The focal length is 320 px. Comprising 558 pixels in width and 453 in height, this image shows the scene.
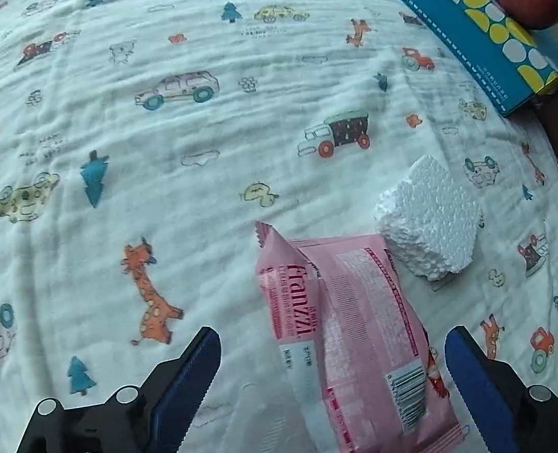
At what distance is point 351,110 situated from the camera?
204 millimetres

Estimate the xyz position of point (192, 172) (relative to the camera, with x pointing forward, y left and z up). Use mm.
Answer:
(165, 47, 29)

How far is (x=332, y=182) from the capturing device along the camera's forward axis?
0.183 m

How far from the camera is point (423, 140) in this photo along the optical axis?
0.213m

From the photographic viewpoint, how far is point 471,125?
241 millimetres

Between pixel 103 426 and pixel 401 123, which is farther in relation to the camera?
pixel 401 123

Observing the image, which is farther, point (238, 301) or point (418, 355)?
point (238, 301)

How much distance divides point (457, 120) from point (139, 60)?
26.1cm

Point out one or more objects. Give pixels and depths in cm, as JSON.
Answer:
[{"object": "pink Franzzi wrapper", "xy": [357, 358], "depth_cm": 11.3}, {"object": "foam block", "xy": [428, 225], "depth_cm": 15.8}]

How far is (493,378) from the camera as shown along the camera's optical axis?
0.066 m

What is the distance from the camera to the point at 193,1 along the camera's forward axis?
21.3cm

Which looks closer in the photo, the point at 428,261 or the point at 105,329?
the point at 105,329

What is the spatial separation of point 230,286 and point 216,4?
9.02 inches

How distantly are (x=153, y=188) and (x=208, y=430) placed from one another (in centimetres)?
12.2

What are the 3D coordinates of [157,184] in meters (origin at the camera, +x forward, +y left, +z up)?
(0.158, 0.065, 0.023)

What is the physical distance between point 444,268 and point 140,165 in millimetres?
175

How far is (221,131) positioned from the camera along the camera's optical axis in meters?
0.176

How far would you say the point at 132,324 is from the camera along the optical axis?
0.133 m
